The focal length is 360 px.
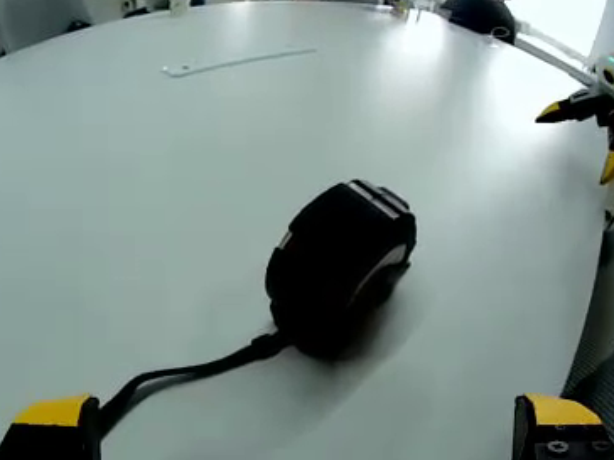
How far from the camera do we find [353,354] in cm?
20.7

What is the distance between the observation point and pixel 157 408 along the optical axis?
16.4 cm

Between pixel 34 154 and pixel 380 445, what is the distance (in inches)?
17.03

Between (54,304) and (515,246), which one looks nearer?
(54,304)

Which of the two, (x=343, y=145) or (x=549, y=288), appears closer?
(x=549, y=288)

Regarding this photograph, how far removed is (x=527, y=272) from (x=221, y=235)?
266 millimetres

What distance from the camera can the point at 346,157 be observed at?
1.200ft

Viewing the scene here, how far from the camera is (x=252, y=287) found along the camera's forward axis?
9.19 inches

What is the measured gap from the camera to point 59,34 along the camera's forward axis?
2.855 feet

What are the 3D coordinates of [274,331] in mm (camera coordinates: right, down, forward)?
(-20, 61, 211)

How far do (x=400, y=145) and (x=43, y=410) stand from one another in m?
0.411

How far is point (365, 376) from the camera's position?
0.198 m

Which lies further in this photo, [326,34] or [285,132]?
[326,34]

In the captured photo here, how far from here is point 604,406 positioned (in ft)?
0.586

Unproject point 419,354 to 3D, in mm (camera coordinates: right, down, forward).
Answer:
(72, 80, 212)

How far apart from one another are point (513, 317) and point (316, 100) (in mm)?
366

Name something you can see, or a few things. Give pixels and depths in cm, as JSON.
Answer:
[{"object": "tape measure", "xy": [339, 262], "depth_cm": 15.8}]

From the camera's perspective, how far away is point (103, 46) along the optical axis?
0.618 m
